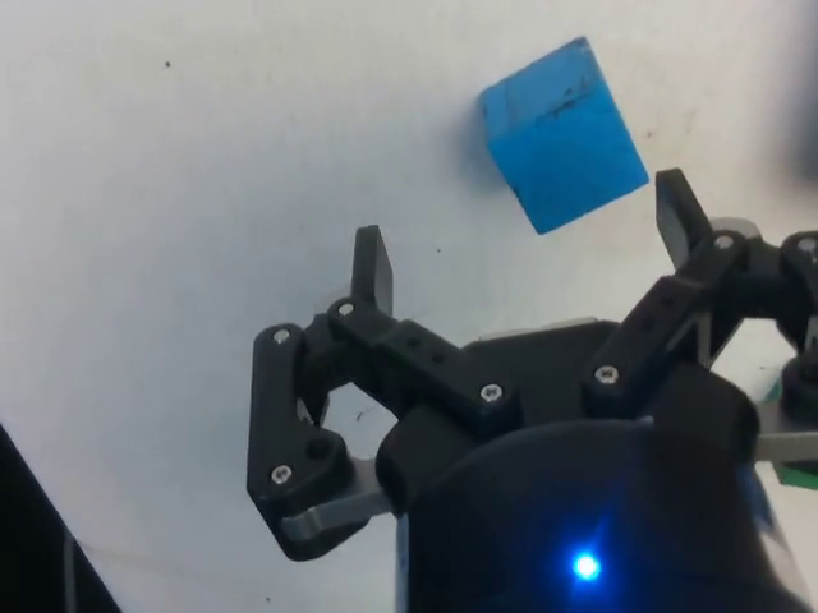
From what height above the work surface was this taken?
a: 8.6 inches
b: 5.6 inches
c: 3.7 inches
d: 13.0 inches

d

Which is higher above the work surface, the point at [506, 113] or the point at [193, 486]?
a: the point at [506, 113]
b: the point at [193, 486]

a

